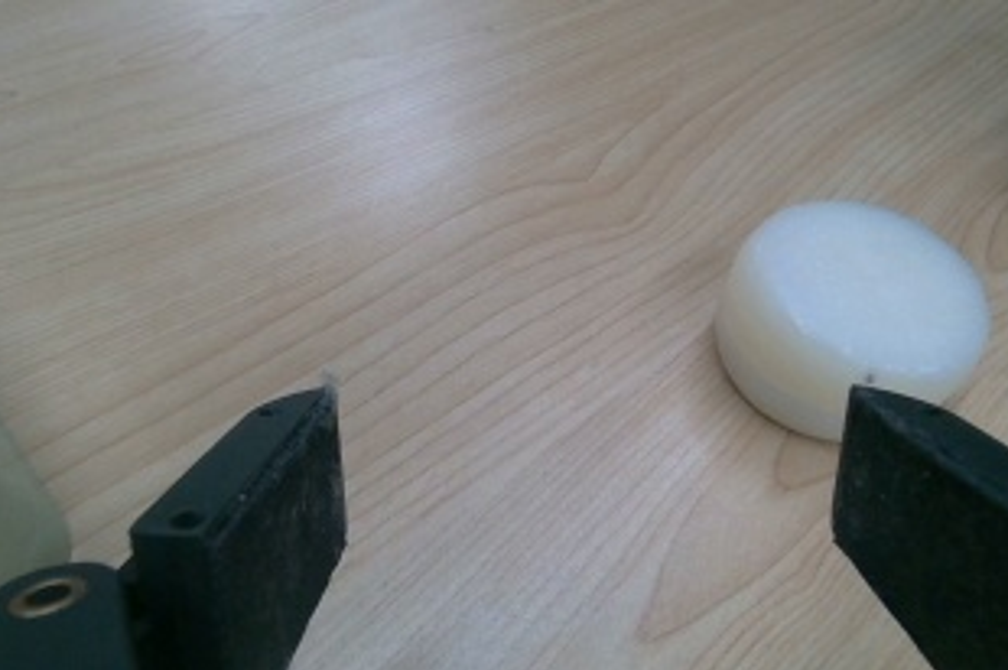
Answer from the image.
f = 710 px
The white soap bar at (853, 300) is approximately 6.1 cm in width.
